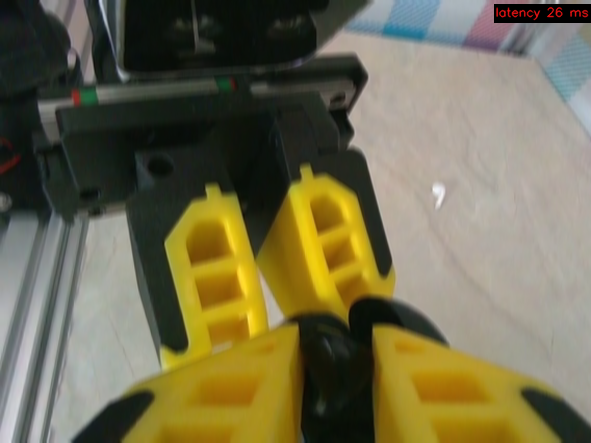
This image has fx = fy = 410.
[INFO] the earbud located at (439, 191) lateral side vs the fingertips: Right
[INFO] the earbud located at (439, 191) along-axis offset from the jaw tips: 38.4 centimeters
